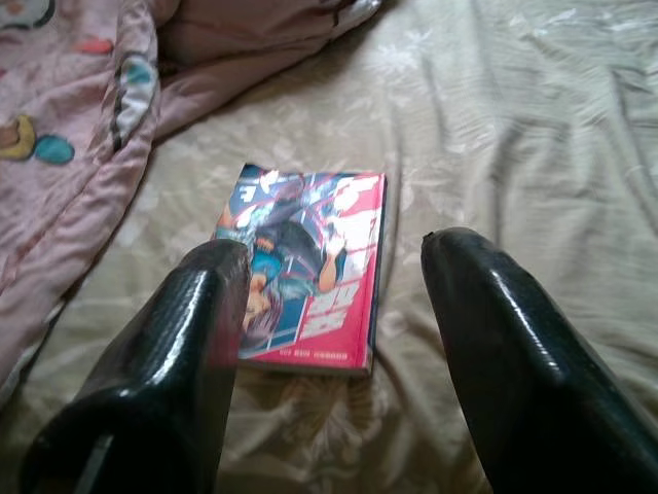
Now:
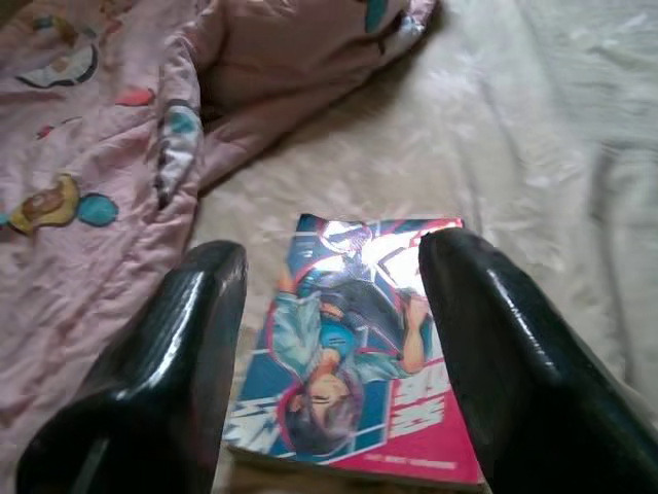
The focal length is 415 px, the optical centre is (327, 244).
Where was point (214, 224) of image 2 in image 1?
[167, 170]
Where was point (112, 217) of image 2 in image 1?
[68, 157]
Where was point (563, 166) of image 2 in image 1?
[480, 136]
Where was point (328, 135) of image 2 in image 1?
[279, 97]
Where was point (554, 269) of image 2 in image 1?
[457, 219]
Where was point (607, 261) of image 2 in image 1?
[497, 214]
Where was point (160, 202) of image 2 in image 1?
[115, 145]
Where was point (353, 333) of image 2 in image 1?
[280, 262]
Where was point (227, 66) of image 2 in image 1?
[186, 23]
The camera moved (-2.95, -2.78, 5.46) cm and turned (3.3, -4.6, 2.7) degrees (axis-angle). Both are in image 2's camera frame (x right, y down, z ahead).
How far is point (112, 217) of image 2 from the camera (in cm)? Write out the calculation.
In image 1: (68, 157)
Lens distortion: small
Corrected for the turn = (68, 157) rotated by (-3.3, 4.6, -2.7) degrees = (111, 196)
Disparity in y = 196 − 217 = -21 px
Pixels from centre = 196 − 244 = -48 px
Depth = (focal length × move down − pixels from centre × move ahead) ÷ disparity = (415 × (-2.78) − (-48) × 5.46) ÷ (-21) = (-1153.7 − (-262.08)) ÷ (-21) = -891.62 ÷ (-21) = 42.5 cm
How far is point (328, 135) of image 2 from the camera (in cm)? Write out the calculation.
In image 1: (279, 97)
Lens distortion: small
Corrected for the turn = (279, 97) rotated by (-3.3, 4.6, -2.7) degrees = (307, 126)
Disparity in x = 307 − 328 = -21 px
Pixels from centre = 307 − 327 = -20 px
Depth = (focal length × move right − pixels from centre × move ahead) ÷ disparity = (415 × (-2.95) − (-20) × 5.46) ÷ (-21) = (-1224.25 − (-109.2)) ÷ (-21) = -1115.05 ÷ (-21) = 53.1 cm
